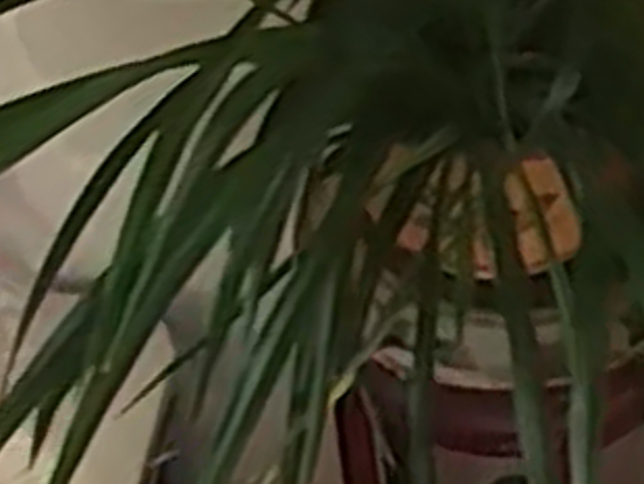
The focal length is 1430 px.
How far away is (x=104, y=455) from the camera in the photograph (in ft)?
3.773

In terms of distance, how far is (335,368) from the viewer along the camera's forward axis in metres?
0.738

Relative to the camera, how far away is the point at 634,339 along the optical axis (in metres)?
0.907

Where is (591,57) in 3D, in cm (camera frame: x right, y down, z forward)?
(13.6, -9.4, 72.1)

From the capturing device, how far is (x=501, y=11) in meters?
0.742

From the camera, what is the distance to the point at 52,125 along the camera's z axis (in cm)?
66.5

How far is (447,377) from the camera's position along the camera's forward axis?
891 millimetres

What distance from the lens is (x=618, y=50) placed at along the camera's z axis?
0.720m

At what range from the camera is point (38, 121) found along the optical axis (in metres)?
0.666

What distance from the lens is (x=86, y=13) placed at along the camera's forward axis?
1.232m
